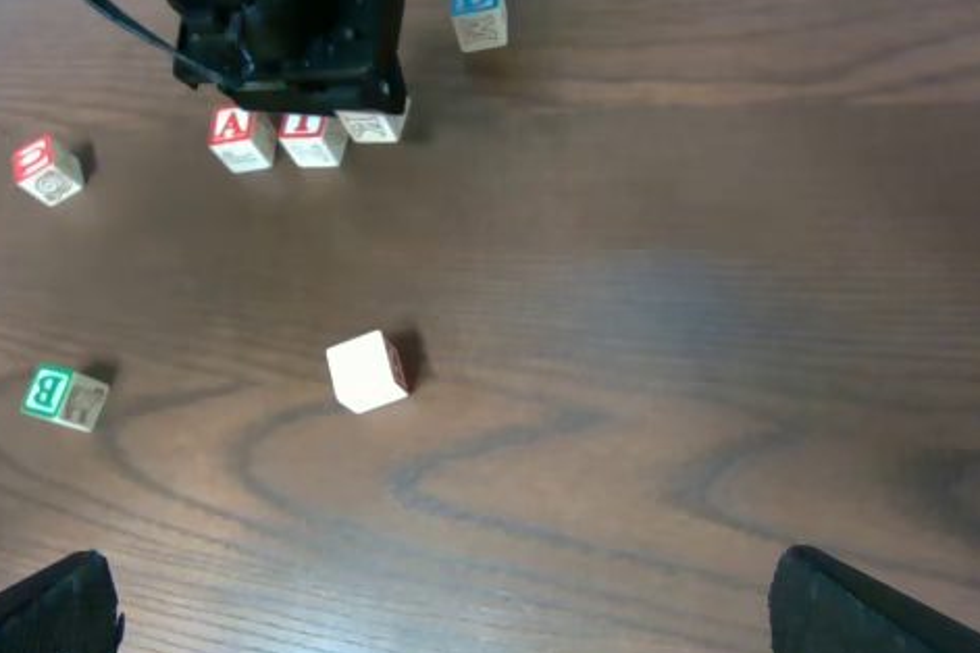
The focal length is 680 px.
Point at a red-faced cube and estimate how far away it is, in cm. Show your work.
Location: (311, 136)
Endpoints: (281, 141), (346, 141)
Size in the image = 346 - 281 = 65 px
True size ≈ 3.9 cm
Depth = focal length * true size / size in the image = 680 * 3.9 / 65 = 40.8 cm
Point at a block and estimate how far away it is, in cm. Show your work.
Location: (363, 358)
Endpoints: (355, 340), (377, 407)
Size in the image = sqrt((377 - 355)^2 + (407 - 340)^2) = 71 px
True size ≈ 3.7 cm
Depth = focal length * true size / size in the image = 680 * 3.7 / 71 = 35.4 cm
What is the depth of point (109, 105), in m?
0.502
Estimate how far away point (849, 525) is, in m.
0.287
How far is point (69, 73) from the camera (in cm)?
52.7
